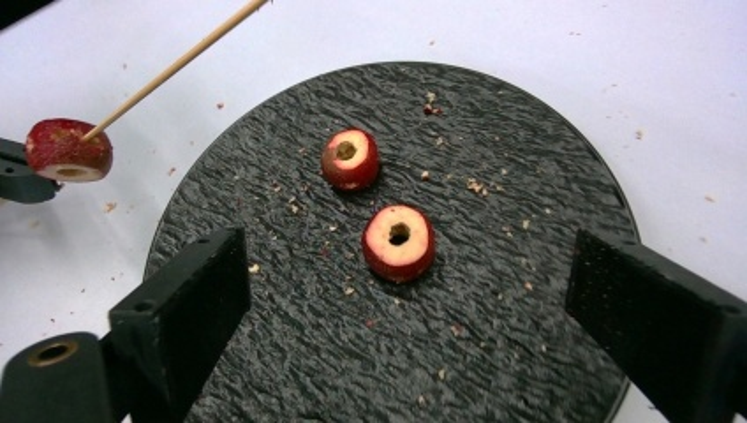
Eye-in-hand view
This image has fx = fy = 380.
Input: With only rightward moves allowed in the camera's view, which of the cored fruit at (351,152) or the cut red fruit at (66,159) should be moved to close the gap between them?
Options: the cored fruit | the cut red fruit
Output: the cut red fruit
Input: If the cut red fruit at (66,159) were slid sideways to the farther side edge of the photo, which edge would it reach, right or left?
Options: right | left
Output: right
